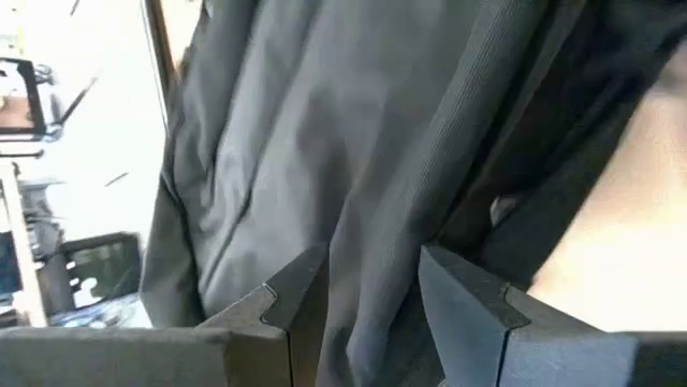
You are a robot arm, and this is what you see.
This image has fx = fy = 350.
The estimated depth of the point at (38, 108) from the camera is 3.39m.
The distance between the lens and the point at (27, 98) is 3.33m.
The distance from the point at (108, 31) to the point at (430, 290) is 3.37m.
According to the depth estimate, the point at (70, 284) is 2.57m from the camera.
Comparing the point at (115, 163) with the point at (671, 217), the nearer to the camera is the point at (671, 217).
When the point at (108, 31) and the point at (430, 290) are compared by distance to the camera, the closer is the point at (430, 290).
